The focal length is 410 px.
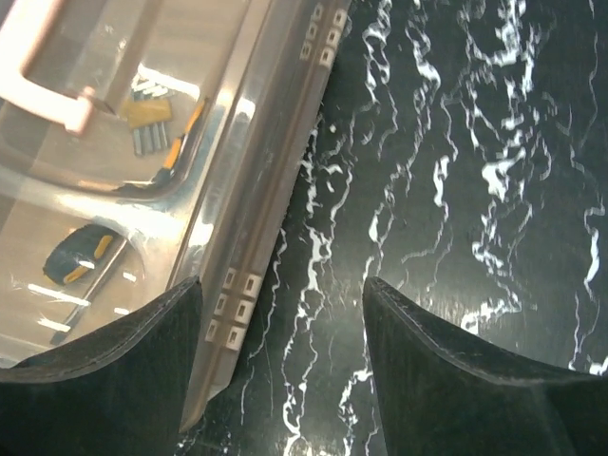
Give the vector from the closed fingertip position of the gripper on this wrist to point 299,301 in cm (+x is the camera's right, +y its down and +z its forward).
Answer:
(0.4, 5.2, 25.8)

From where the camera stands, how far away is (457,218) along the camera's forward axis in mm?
409

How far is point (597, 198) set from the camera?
15.62 inches

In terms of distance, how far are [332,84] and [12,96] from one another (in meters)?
0.336

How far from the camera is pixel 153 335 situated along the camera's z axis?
0.305ft

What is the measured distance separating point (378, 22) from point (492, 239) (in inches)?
11.01

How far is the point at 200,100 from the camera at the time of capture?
0.952 ft

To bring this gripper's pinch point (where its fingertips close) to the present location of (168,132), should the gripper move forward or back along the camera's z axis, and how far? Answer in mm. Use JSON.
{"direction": "forward", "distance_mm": 137}

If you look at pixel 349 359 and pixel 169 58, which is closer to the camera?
pixel 169 58

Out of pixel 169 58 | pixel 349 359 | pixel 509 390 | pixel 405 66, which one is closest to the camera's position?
pixel 509 390

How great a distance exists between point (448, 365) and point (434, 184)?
370 millimetres

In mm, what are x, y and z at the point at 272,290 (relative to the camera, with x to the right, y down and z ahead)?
(-32, 63, 414)

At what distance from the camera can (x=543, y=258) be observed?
38.8 cm

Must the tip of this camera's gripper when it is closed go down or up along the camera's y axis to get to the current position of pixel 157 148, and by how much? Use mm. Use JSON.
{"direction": "up", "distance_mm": 73}

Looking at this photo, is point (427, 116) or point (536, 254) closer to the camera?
point (536, 254)

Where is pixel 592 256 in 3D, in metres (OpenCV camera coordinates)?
(0.263, 0.026, 0.383)

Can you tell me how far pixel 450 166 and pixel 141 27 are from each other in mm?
310

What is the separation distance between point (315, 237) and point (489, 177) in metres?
0.183

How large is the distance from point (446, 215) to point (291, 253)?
0.158 metres

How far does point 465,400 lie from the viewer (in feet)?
0.213

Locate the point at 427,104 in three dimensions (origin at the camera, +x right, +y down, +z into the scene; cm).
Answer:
(13.1, -13.1, 44.6)

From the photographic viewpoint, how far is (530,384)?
0.048m

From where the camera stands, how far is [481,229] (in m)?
0.403

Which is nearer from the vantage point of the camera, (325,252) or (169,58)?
(169,58)

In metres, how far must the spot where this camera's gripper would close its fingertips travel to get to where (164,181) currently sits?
0.142

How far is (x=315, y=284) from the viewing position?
1.344ft

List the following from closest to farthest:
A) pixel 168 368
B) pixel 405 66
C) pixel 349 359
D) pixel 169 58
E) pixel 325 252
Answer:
1. pixel 168 368
2. pixel 169 58
3. pixel 349 359
4. pixel 325 252
5. pixel 405 66
